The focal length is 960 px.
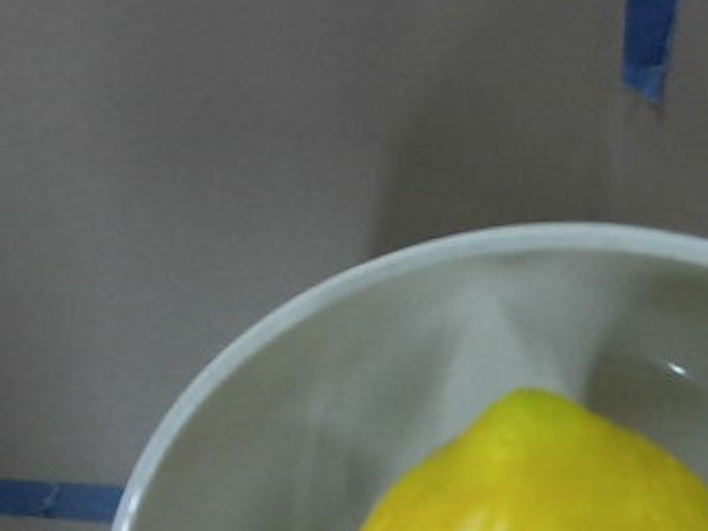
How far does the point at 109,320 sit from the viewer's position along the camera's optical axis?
219mm

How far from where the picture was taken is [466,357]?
7.83 inches

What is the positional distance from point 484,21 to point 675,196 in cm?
4.9

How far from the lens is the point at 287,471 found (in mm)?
194

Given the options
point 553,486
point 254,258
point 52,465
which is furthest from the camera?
point 52,465

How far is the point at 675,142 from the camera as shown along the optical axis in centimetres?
17.9

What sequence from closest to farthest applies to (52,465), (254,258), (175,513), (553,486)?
1. (553,486)
2. (175,513)
3. (254,258)
4. (52,465)

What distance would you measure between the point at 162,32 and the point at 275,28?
0.023 meters

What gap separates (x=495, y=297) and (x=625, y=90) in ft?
0.159

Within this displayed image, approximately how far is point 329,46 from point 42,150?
0.066 m

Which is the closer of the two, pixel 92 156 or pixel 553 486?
pixel 553 486

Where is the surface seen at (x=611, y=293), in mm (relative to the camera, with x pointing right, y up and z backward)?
(50, -5, -185)

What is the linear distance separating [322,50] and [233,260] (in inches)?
1.88

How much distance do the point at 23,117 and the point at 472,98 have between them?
94 millimetres

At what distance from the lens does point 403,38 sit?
188 millimetres

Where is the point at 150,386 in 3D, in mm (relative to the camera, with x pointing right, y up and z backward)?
(-45, -27, -221)

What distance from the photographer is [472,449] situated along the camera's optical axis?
14.2 centimetres

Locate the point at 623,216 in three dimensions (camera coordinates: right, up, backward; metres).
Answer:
(0.053, 0.010, -0.185)

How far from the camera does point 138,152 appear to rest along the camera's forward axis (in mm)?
207

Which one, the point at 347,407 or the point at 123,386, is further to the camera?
the point at 123,386

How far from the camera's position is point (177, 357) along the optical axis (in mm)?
218

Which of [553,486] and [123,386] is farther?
[123,386]

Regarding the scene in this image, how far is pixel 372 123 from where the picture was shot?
193 mm
